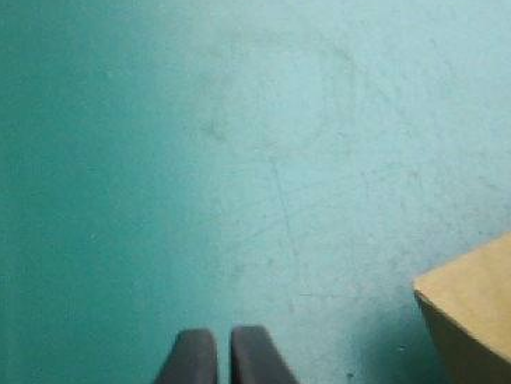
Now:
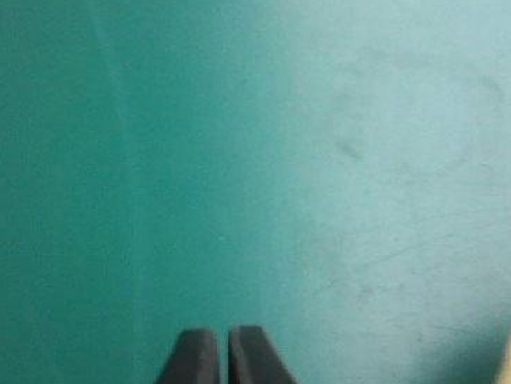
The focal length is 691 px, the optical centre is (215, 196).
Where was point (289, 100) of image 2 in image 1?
[150, 88]
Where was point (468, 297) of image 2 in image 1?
[334, 264]
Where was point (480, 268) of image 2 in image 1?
[344, 234]
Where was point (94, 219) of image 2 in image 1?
out of view
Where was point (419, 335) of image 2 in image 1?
[291, 306]
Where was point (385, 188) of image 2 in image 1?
[250, 166]
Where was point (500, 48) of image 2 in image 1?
[348, 19]
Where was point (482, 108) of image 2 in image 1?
[335, 79]
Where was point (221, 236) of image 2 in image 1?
[93, 231]
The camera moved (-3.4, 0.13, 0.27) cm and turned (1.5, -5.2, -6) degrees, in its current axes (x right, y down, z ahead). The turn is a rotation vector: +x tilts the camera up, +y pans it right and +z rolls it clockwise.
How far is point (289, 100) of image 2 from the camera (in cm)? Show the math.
Same point in image 1: (150, 88)
Lens distortion: small
Without the rotation = (150, 88) rotated by (-1.5, 5.2, 6) degrees = (224, 104)
Disparity in x = 224 − 289 = -65 px
Pixels from centre = 224 − 215 = 9 px
Depth = (focal length × move right − pixels from centre × move ahead) / disparity = (691 × (-3.4) − 9 × 0.27) / (-65) = (-2349.4 − 2.43) / (-65) = -2351.83 / (-65) = 36.2 cm
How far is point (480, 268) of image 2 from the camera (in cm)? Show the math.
Same point in image 1: (344, 234)
Lens distortion: small
Without the rotation = (344, 234) rotated by (-1.5, 5.2, 6) degrees = (405, 270)
Disparity in x = 405 − 480 = -75 px
Pixels from centre = 405 − 215 = 190 px
Depth = (focal length × move right − pixels from centre × move ahead) / disparity = (691 × (-3.4) − 190 × 0.27) / (-75) = (-2349.4 − 51.3) / (-75) = -2400.7 / (-75) = 32.0 cm
